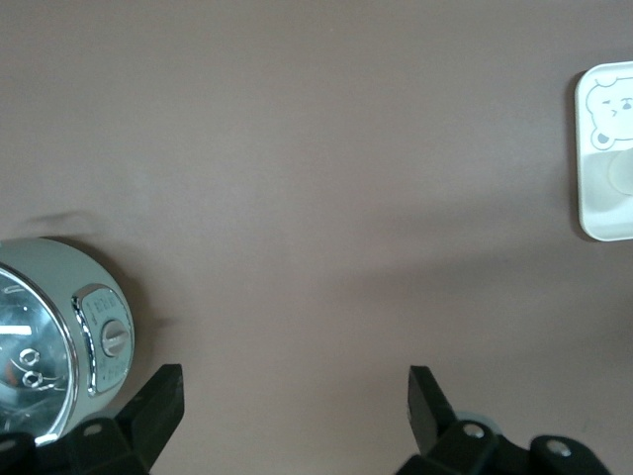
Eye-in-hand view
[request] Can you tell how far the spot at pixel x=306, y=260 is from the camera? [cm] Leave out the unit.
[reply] 50.6
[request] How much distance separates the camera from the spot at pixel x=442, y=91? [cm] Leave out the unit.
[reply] 48.8
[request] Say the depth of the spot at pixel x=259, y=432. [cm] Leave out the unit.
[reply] 52.7
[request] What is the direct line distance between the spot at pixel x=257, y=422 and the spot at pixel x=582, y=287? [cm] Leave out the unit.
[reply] 47.5
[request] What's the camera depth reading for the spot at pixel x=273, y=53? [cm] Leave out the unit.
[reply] 48.4
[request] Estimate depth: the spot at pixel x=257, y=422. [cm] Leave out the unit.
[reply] 52.5
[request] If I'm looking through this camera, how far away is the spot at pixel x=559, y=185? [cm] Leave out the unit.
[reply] 49.7
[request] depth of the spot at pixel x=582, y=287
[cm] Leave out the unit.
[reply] 50.9
